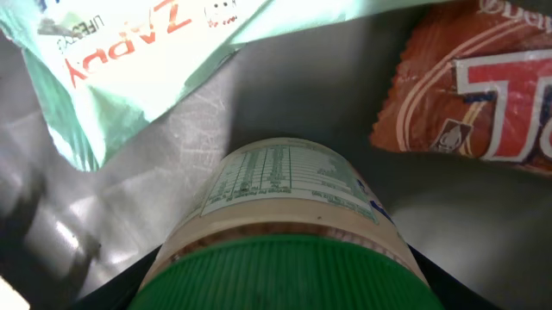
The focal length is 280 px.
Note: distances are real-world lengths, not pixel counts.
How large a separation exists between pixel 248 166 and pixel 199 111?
0.111 feet

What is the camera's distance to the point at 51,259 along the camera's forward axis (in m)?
0.124

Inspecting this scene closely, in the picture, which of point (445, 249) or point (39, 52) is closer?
point (39, 52)

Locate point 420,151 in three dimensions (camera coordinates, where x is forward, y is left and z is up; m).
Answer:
(0.087, -0.044, 0.001)

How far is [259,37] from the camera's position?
0.241ft

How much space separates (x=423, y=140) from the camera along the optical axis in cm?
8.5

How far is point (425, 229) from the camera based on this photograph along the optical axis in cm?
11.6

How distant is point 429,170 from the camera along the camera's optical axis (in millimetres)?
108

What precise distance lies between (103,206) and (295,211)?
97mm

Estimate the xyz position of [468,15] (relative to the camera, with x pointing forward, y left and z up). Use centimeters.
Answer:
(7.7, -5.3, 3.9)

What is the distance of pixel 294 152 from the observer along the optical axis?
9.2 cm

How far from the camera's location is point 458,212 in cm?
11.3

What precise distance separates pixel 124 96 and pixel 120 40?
0.014m

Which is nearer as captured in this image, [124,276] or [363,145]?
[124,276]

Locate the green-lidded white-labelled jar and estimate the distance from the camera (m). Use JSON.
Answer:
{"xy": [289, 194], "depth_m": 0.068}

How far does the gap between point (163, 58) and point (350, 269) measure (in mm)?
61

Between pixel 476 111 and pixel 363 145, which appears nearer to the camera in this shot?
pixel 476 111

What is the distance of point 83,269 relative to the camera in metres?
0.129
